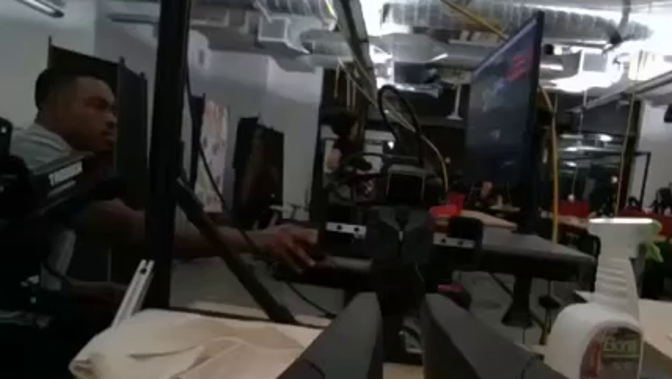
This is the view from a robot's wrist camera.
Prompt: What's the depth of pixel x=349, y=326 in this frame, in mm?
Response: It's roughly 87 millimeters from the lens.

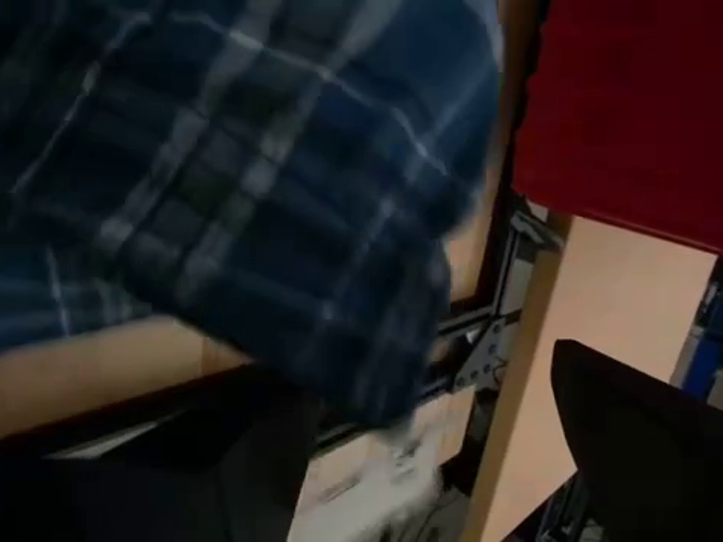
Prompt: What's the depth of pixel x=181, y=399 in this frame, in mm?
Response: It's roughly 256 millimeters from the lens.

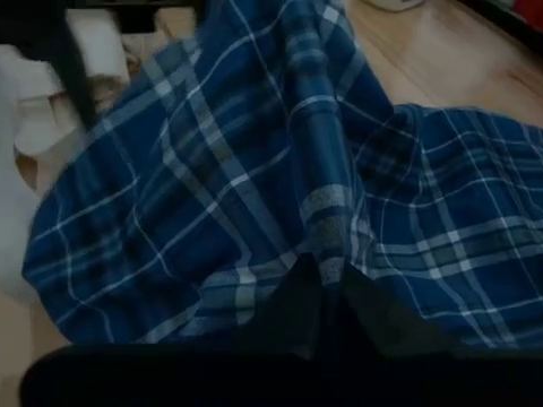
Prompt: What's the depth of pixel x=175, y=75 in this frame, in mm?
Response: It's roughly 155 millimeters from the lens.

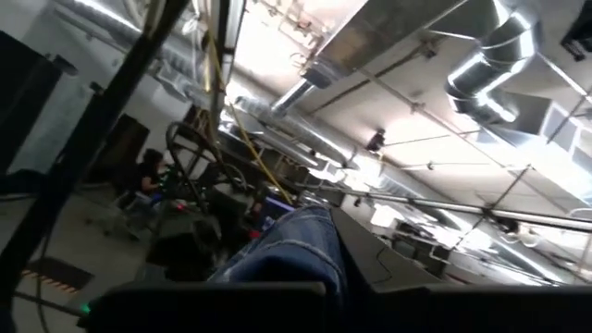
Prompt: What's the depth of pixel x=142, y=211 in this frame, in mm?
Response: It's roughly 3771 millimeters from the lens.

